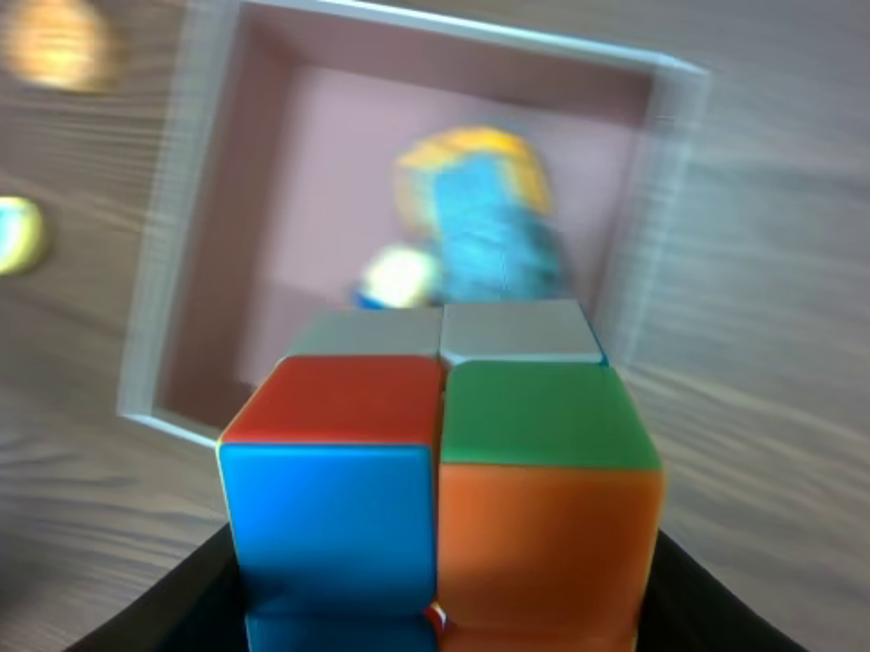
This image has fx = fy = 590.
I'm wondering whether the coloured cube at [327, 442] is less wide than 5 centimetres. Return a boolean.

True

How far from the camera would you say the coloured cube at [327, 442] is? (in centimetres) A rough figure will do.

I'd estimate 7 centimetres.

